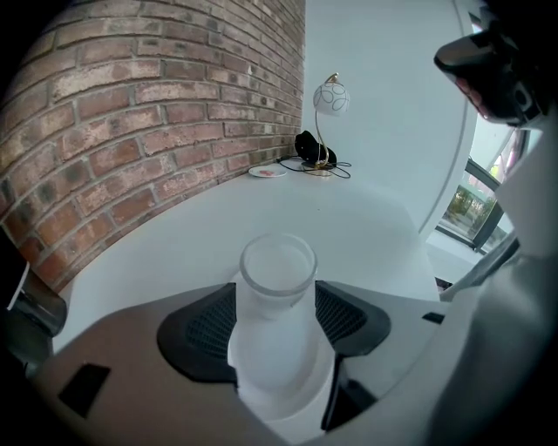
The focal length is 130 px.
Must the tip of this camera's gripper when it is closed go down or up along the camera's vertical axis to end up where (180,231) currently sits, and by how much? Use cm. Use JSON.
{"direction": "up", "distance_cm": 3.1}

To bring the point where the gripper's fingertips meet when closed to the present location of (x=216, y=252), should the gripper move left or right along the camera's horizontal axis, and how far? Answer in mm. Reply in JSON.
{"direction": "left", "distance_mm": 109}

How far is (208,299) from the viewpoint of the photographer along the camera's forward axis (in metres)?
0.063

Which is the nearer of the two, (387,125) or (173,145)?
(173,145)

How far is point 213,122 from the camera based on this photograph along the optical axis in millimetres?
306

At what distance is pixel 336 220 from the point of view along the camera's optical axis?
0.278 metres

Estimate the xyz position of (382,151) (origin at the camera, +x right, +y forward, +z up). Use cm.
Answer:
(62.6, 62.0, 41.8)

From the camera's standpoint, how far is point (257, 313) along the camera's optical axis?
12.9 cm

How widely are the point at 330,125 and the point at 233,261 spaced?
0.918 m

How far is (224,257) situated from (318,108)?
0.540m

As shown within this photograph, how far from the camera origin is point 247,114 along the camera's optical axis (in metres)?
0.397

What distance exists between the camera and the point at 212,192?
369 mm

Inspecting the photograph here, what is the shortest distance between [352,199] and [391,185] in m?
0.618

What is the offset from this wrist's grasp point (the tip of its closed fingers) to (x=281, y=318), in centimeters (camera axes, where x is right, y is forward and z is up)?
(-0.5, 1.6, -5.6)

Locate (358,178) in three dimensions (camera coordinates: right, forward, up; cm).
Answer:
(38.4, 56.0, 20.2)

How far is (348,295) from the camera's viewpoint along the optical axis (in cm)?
6.4

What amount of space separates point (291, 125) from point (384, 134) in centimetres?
56.5

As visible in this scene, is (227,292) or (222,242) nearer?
(227,292)

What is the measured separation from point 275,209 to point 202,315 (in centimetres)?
26.7

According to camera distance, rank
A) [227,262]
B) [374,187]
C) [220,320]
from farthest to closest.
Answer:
[374,187], [227,262], [220,320]

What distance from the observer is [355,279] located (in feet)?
0.544

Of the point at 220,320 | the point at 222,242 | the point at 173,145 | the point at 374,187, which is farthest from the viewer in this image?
the point at 374,187

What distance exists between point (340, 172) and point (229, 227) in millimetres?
604

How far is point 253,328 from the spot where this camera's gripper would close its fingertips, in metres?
0.072

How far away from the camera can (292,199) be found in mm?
344

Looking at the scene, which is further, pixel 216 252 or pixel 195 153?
pixel 195 153

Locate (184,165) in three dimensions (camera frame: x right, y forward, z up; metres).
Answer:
(-0.249, 0.289, 0.143)
